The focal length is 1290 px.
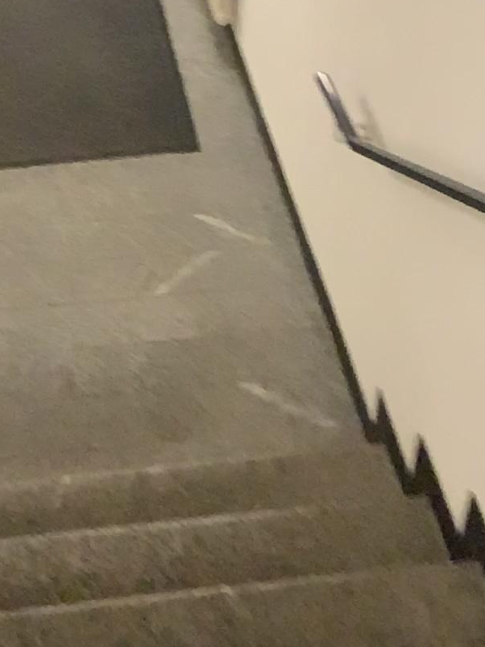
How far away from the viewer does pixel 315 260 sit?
3.88 metres

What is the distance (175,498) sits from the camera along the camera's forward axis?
3218mm

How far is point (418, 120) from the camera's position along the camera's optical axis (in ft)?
9.21

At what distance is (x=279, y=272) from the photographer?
163 inches

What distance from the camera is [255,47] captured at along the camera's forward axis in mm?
4613

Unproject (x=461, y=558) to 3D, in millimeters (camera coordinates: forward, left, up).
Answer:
(2794, -452, -486)

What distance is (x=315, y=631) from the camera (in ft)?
8.61

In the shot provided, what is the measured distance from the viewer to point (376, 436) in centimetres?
353

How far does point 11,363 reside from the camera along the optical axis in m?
3.76

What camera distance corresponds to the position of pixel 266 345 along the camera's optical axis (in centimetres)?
386
